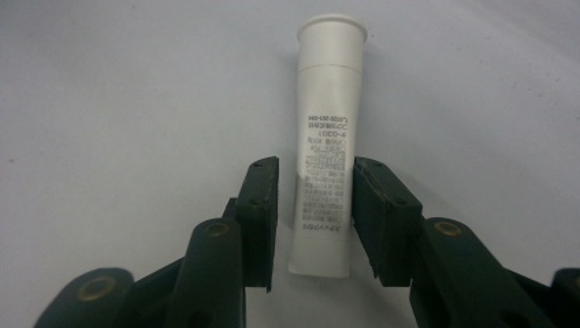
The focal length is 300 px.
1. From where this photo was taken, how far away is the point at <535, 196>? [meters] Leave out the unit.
0.110
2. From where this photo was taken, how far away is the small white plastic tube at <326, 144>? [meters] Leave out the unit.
0.088
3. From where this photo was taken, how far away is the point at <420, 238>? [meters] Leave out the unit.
0.066
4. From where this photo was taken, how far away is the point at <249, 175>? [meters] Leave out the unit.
0.086
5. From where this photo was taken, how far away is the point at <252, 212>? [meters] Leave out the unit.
0.070
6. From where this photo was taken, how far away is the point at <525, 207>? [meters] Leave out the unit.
0.110
